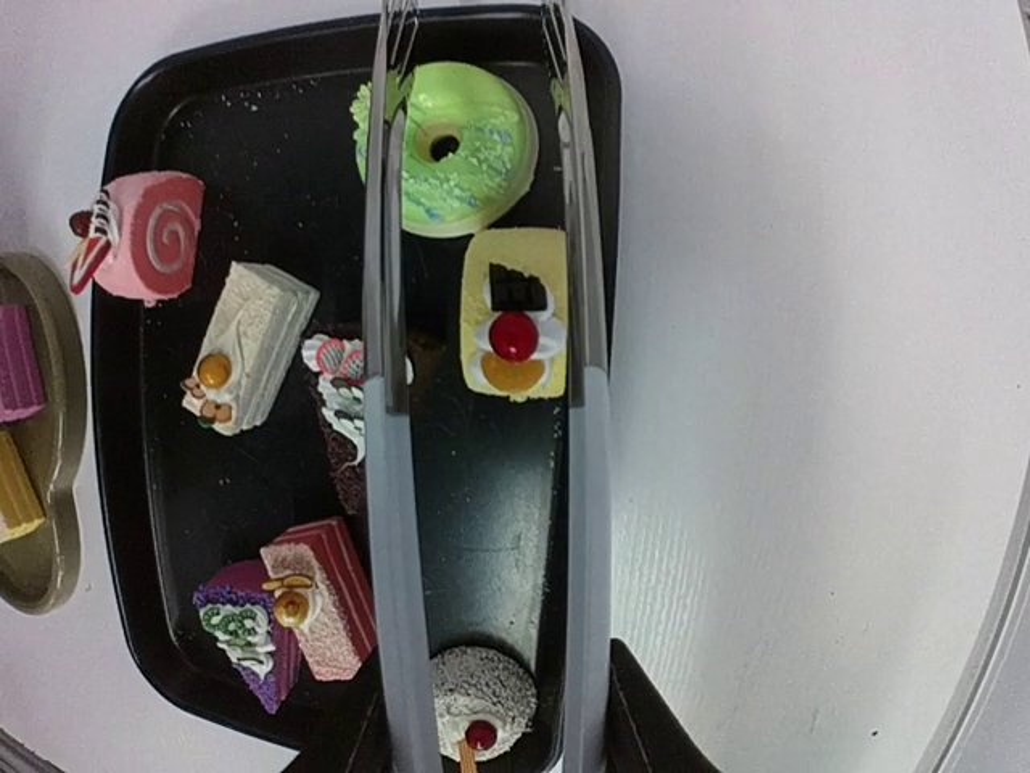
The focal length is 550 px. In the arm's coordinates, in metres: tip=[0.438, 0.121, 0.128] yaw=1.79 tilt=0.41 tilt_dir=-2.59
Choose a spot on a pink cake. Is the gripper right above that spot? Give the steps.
Pink cake: pixel (137, 232)
Going straight down, the gripper lands at: (544, 492)
Offset right in the image ≈ -0.164 m
Offset up in the image ≈ 0.111 m
Image right, in the arm's axes = (cos(yaw), sin(yaw)) = (cos(1.79), sin(1.79)) = (-0.217, 0.976)
Image up, in the arm's axes = (-sin(yaw), cos(yaw)) = (-0.976, -0.217)
Move = offset right · image right + offset up · image up = -0.164 · (-0.217, 0.976) + 0.111 · (-0.976, -0.217) = (-0.073, -0.184) m
New position = tip + move = (0.438, 0.121) + (-0.073, -0.184) = (0.365, -0.063) m
Length of the move = √((-0.073)² + (-0.184)²) = 0.198 m
Lined up (within 0.02 m)? 0.198 ≥ 0.02, so no
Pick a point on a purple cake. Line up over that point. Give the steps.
Purple cake: pixel (234, 604)
Going straight down, the gripper lands at: (544, 492)
Offset right in the image ≈ -0.133 m
Offset up in the image ≈ -0.049 m
Image right, in the arm's axes = (cos(yaw), sin(yaw)) = (cos(1.79), sin(1.79)) = (-0.217, 0.976)
Image up, in the arm's axes = (-sin(yaw), cos(yaw)) = (-0.976, -0.217)
Move = offset right · image right + offset up · image up = -0.133 · (-0.217, 0.976) + (-0.049) · (-0.976, -0.217) = (0.077, -0.119) m
New position = tip + move = (0.438, 0.121) + (0.077, -0.119) = (0.515, 0.002) m
Length of the move = √(0.077² + (-0.119)²) = 0.142 m
Already lined up (within 0.02 m)? 0.142 ≥ 0.02, so no
